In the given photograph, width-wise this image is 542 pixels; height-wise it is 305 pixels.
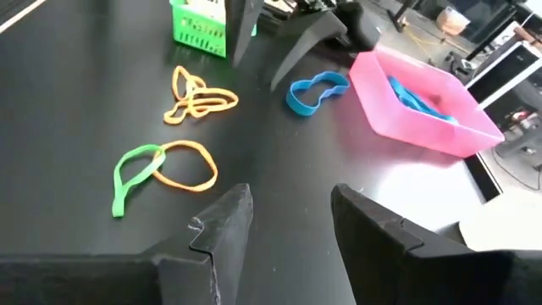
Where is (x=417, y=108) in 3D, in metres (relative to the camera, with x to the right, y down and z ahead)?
(0.285, -0.080, 0.529)

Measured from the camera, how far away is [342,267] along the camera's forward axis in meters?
0.271

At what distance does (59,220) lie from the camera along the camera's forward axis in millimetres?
199

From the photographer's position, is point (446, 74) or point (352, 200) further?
point (446, 74)

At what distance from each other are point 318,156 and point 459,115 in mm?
385

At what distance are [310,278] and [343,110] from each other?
0.281 meters

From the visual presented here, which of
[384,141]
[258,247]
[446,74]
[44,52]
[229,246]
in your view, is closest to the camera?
[229,246]

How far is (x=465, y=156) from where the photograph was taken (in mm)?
509

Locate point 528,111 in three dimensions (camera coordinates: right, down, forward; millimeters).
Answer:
(2391, -360, 2514)

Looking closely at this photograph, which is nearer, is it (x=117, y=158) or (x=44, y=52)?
(x=117, y=158)

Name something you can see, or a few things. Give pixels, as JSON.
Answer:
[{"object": "pink basket", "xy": [423, 107]}]

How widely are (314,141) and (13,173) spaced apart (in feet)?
0.997

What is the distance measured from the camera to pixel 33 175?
0.691 ft

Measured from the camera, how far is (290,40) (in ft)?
0.749

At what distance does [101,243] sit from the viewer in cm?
20.1

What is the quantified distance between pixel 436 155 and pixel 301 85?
275mm

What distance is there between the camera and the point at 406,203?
0.371 meters

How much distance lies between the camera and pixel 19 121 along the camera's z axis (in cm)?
23.1
